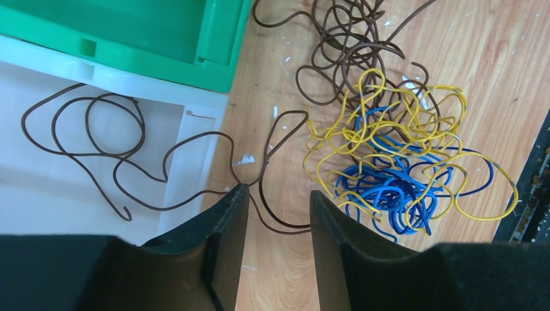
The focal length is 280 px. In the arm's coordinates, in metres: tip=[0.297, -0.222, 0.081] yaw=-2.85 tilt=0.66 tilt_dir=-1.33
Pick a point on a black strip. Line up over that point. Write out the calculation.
Black strip: at (535, 188)
Where the gripper would land: (277, 163)
Offset right in the picture ≈ 0.234 m
Offset up in the picture ≈ -0.026 m
Picture right, in the arm's axes = (cos(yaw), sin(yaw)) = (cos(-2.85), sin(-2.85)) = (-0.958, -0.287)
Picture up, in the arm's axes = (-sin(yaw), cos(yaw)) = (0.287, -0.958)
Move = offset right · picture right + offset up · picture up = 0.234 · (-0.958, -0.287) + (-0.026) · (0.287, -0.958) = (-0.232, -0.042) m
Goal = tip + move = (0.297, -0.222) + (-0.232, -0.042) = (0.065, -0.264) m
Length of the move = √((-0.232)² + (-0.042)²) = 0.236 m
Already lined up (within 0.02 m)? 0.236 ≥ 0.02, so no
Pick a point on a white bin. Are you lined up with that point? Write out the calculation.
White bin: at (38, 194)
Where the gripper would land: (277, 163)
Offset right in the picture ≈ -0.177 m
Offset up in the picture ≈ -0.023 m
Picture right, in the arm's axes = (cos(yaw), sin(yaw)) = (cos(-2.85), sin(-2.85)) = (-0.958, -0.287)
Picture up, in the arm's axes = (-sin(yaw), cos(yaw)) = (0.287, -0.958)
Move = offset right · picture right + offset up · picture up = -0.177 · (-0.958, -0.287) + (-0.023) · (0.287, -0.958) = (0.163, 0.073) m
Goal = tip + move = (0.297, -0.222) + (0.163, 0.073) = (0.460, -0.149) m
Length of the move = √(0.163² + 0.073²) = 0.179 m
Lined up (within 0.02 m)? 0.179 ≥ 0.02, so no
